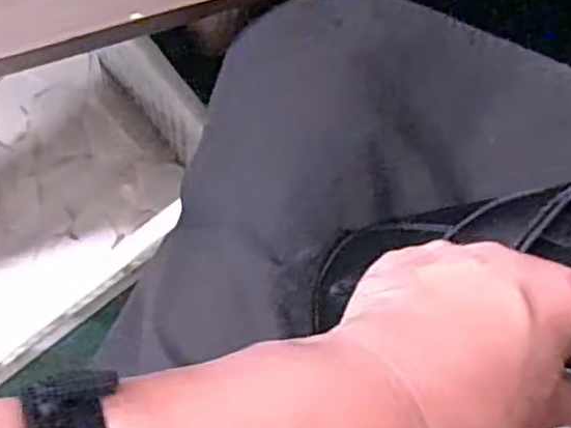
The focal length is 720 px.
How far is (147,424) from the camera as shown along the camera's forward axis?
0.188 m

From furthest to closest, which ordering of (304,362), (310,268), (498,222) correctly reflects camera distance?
(310,268), (498,222), (304,362)

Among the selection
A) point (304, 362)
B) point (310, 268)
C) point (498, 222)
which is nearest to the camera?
point (304, 362)

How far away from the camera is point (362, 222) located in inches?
15.93

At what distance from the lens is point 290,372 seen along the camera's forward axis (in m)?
0.210

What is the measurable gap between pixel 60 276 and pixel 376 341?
1.911 feet

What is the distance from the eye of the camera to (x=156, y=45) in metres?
0.569

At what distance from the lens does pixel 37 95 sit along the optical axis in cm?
78.1

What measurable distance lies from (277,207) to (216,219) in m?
0.035

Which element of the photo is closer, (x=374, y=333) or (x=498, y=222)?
(x=374, y=333)

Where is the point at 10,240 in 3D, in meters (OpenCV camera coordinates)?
(-0.297, 0.029, 0.752)

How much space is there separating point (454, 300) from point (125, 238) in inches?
21.42

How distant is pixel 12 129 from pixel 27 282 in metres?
0.172

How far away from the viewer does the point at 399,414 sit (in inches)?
8.38

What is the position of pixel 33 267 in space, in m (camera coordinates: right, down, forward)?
(-0.271, 0.058, 0.750)

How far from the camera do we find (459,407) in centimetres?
22.3

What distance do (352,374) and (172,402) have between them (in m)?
0.054

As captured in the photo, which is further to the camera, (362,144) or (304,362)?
(362,144)

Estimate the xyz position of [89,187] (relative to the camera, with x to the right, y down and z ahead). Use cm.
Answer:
(-21.4, -2.9, 76.8)

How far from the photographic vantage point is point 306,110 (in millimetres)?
402

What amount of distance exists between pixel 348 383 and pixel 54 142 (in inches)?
25.23

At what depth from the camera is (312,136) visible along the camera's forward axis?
40.2cm
